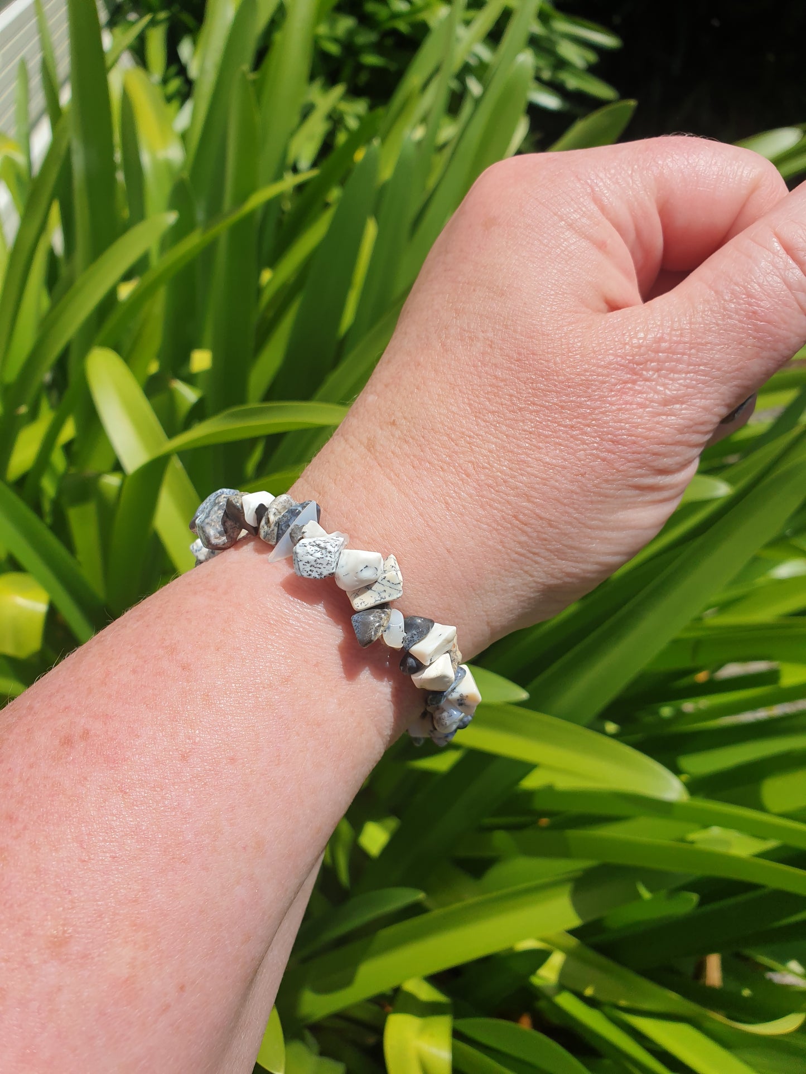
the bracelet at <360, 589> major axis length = 7 centimetres
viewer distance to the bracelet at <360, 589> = 18 centimetres
